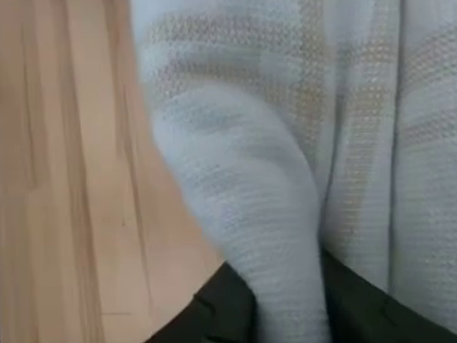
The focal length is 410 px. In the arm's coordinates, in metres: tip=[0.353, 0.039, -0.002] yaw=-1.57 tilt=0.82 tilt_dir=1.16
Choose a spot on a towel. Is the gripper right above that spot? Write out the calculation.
Towel: pixel (282, 216)
Spot straight below the gripper: (301, 256)
Offset right in the picture ~ 0.014 m (as if seen from straight overhead; perspective puts the point's pixel left of the landing spot)
Offset up in the picture ~ 0.015 m
Picture right, in the arm's axes = (cos(yaw), sin(yaw)) = (cos(-1.57), sin(-1.57)) = (0.001, -1.000)
Picture up, in the arm's axes = (-sin(yaw), cos(yaw)) = (1.000, 0.001)
Move = offset right * picture right + offset up * picture up = 0.014 * (0.001, -1.000) + 0.015 * (1.000, 0.001) = (0.015, -0.014) m
Goal = tip + move = (0.353, 0.039) + (0.015, -0.014) = (0.368, 0.025) m
Distance to move = sqrt(0.015**2 + (-0.014)**2) = 0.021 m
Lined up (within 0.02 m)? 0.021 >= 0.02, so no
